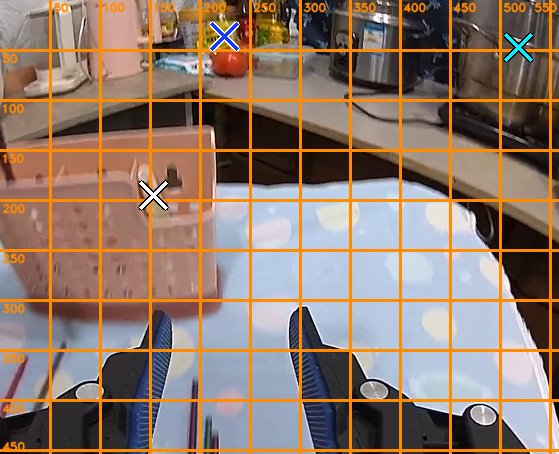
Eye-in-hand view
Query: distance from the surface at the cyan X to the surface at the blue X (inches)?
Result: 30.4
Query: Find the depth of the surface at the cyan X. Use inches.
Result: 20.3
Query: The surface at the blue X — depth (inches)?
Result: 38.0
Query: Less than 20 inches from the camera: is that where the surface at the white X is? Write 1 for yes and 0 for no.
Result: 1
